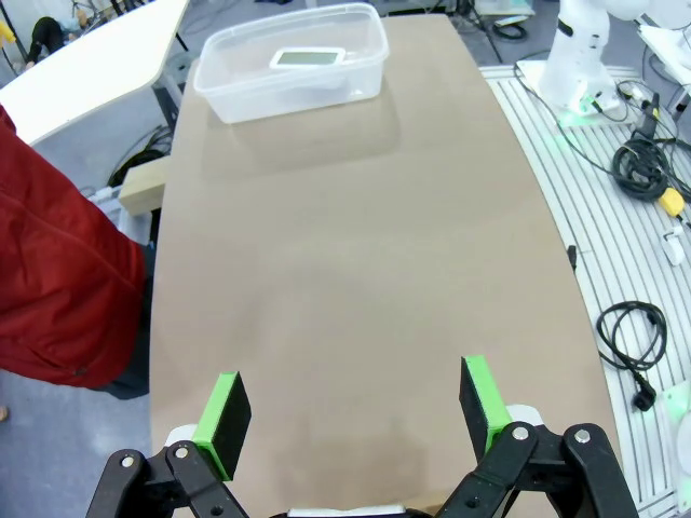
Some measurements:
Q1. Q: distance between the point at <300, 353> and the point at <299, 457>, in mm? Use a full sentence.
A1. Going straight from the point at <300, 353> to the point at <299, 457> covers 128 mm.

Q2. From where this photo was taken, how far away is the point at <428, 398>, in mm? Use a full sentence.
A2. The point at <428, 398> has a depth from the camera of 437 mm.

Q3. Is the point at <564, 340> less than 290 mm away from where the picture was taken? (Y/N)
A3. N

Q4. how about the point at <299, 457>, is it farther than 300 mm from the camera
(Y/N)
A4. Y

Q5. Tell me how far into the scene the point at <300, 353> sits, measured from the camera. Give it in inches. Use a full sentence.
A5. Seen from the camera, the point at <300, 353> lies at a depth of 18.7 in.

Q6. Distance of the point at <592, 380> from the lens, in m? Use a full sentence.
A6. Along the camera's viewing axis, the point at <592, 380> is 0.417 m out.

